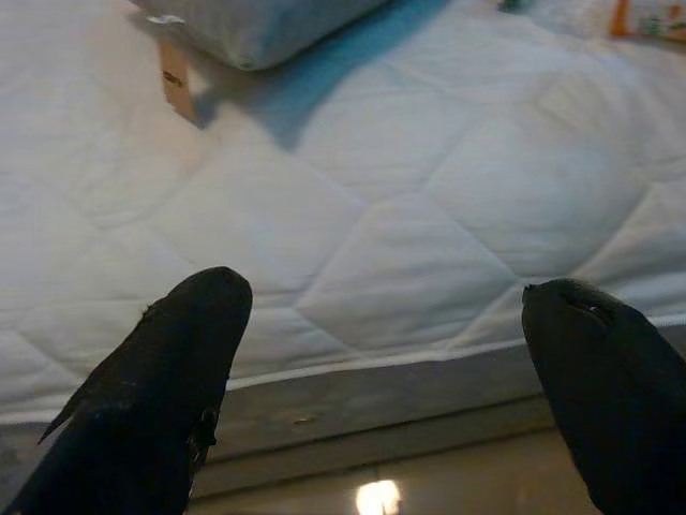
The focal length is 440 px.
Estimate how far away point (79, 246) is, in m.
0.320
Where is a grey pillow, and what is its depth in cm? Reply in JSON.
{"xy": [253, 34], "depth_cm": 26.2}
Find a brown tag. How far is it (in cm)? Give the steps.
Location: (173, 61)
Edge pixels: (168, 40), (182, 115)
Size in the image = √((182 - 168)² + (115 - 40)²) = 76 px
Real size ≈ 5.8 cm
Depth = focal length · real size / size in the image = 440 · 5.8 / 76 = 33.6 cm
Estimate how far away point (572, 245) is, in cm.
28.9
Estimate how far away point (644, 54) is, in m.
0.307
